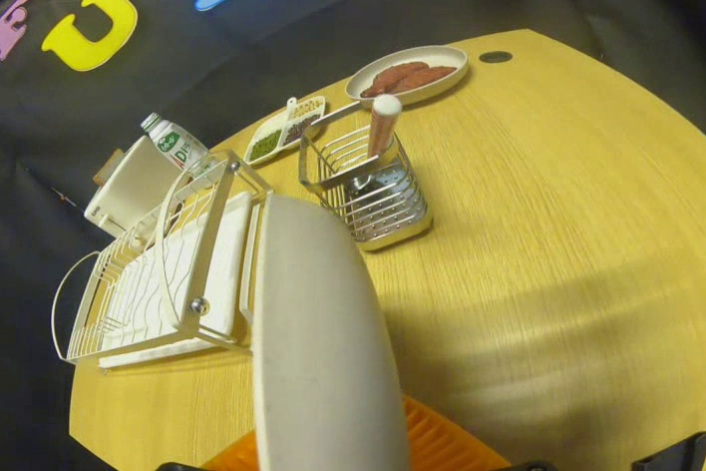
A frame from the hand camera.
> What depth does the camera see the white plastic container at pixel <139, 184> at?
451 millimeters
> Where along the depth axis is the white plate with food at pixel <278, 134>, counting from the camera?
478 millimeters
